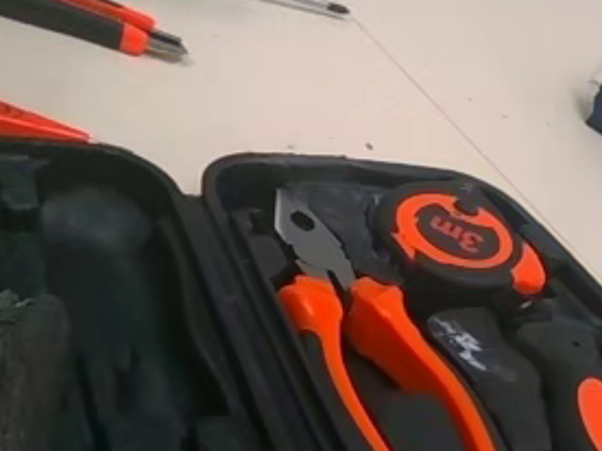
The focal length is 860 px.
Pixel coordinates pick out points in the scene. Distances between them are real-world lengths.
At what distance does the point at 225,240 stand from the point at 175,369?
0.181 feet

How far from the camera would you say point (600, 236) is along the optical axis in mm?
431

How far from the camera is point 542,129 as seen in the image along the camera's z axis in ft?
1.705

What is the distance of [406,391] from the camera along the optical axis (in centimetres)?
26.5

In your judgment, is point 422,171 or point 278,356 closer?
point 278,356

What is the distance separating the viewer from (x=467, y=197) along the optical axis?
34.4 cm

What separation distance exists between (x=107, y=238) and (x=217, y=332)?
59 millimetres

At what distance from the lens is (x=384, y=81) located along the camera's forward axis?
1.647ft

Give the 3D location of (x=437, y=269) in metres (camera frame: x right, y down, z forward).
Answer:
(0.048, 0.015, 0.302)

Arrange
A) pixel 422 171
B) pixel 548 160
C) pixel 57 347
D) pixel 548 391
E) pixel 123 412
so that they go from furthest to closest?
pixel 548 160
pixel 422 171
pixel 548 391
pixel 123 412
pixel 57 347

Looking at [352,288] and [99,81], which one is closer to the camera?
[352,288]

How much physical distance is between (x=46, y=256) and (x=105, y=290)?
0.024 metres

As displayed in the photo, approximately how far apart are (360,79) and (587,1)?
0.390 m

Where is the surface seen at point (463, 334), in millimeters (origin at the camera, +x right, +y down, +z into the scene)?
(53, 36, 282)

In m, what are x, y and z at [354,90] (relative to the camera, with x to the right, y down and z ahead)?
(0.029, -0.076, 0.479)

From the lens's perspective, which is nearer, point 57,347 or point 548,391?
point 57,347

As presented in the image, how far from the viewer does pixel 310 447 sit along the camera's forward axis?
0.220m

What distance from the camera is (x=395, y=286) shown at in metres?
0.291

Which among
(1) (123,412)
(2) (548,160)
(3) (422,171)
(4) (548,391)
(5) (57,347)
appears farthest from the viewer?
(2) (548,160)

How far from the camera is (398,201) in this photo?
32.9cm

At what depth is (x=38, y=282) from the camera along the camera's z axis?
0.256m

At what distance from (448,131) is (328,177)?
6.20 inches

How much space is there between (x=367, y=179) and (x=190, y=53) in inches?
5.91
